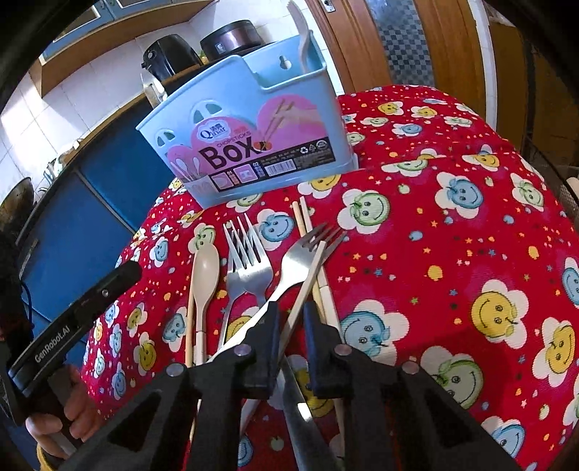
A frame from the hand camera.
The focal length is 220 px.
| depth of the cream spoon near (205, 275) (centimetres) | 17.0 |
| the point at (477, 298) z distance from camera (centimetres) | 8.3 |
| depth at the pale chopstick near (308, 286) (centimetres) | 12.9 |
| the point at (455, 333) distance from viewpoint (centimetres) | 8.0 |
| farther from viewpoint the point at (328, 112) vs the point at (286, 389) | point at (328, 112) |
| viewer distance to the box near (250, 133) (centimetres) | 15.8 |
